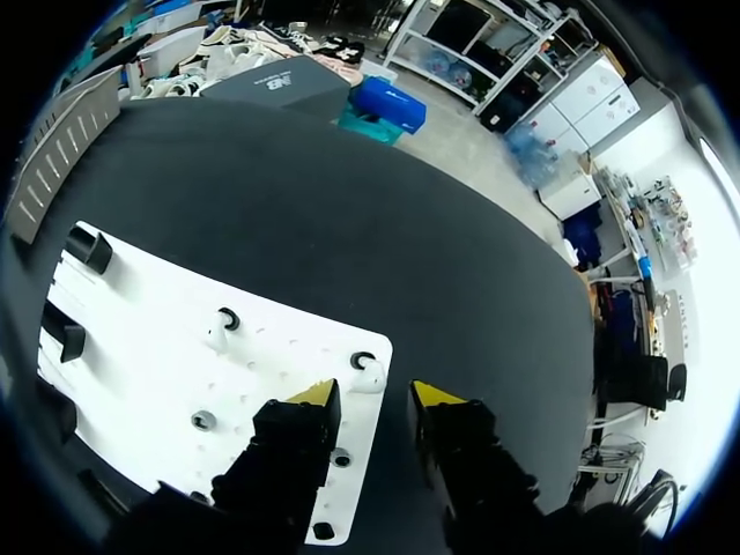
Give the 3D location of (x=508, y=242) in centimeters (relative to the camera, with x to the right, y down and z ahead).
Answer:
(15.2, -5.5, 24.6)

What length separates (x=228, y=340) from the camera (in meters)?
0.12

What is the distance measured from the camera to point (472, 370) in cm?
17.8

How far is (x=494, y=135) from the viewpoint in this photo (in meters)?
2.09

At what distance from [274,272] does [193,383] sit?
0.09 metres

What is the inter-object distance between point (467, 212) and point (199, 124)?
0.972 ft

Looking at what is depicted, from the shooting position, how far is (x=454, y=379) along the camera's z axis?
170 millimetres

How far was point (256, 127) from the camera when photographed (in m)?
0.17

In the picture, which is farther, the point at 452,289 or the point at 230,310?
the point at 452,289

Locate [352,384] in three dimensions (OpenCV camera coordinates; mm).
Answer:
(-13, 55, 135)

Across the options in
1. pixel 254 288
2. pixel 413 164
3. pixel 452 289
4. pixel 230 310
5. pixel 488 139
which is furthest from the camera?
pixel 488 139

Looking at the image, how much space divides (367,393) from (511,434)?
158 mm

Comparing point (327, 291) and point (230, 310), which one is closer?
point (230, 310)

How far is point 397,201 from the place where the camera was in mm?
200

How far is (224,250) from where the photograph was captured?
0.452 feet

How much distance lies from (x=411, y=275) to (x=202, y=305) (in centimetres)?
14.5

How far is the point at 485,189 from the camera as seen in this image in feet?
5.25
